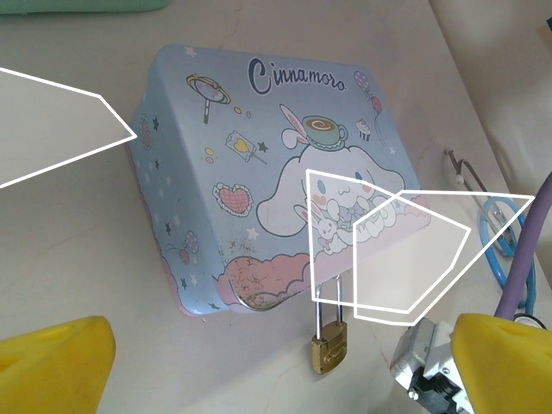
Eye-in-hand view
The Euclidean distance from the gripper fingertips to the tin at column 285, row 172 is 9 centimetres.
